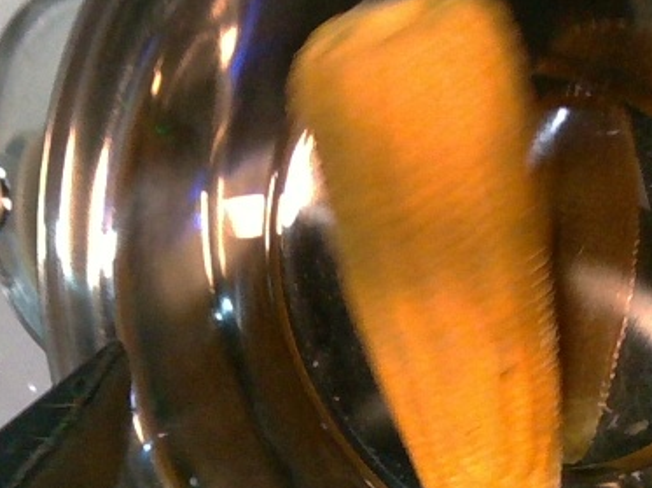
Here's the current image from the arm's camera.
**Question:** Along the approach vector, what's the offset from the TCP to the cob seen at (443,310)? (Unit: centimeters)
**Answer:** That'd be 4.9 centimeters.

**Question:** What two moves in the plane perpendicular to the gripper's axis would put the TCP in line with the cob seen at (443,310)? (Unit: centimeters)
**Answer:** It's 1.4 centimeters right and 2.7 centimeters down.

